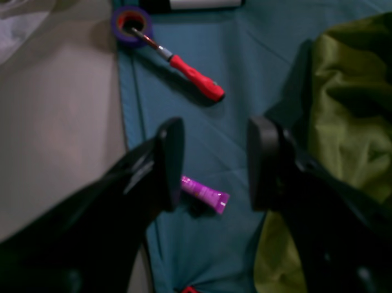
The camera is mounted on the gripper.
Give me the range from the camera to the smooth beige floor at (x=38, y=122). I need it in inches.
~11.8 inches

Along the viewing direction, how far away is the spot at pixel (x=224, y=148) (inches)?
~11.1 inches

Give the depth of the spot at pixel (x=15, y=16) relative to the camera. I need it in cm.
~30.6 centimetres

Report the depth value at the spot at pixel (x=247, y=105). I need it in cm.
~29.0 centimetres

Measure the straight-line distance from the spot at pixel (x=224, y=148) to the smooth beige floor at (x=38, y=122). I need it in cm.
~23.3 centimetres

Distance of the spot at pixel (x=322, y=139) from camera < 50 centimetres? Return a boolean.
True

